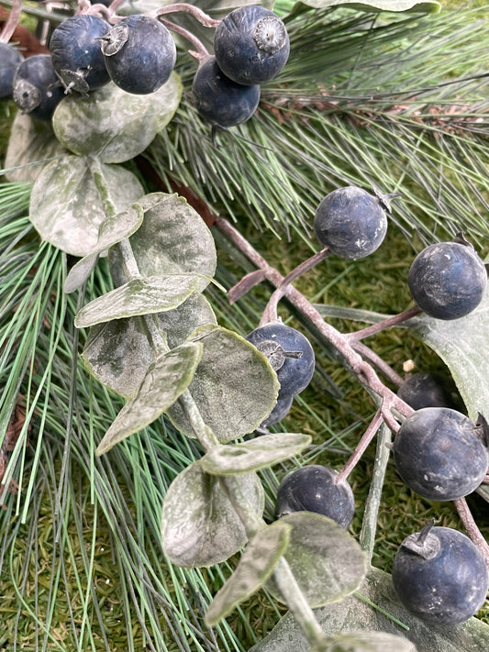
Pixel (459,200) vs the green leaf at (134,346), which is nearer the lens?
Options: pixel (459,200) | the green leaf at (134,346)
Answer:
the green leaf at (134,346)
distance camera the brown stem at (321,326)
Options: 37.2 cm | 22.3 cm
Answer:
22.3 cm
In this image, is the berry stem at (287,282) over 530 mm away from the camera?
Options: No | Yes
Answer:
No
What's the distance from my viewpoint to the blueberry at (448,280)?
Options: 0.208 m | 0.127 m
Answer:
0.208 m
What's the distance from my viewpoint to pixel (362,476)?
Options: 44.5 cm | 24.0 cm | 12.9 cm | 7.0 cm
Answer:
24.0 cm
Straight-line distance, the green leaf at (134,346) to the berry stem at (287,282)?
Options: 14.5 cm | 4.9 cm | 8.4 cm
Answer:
4.9 cm
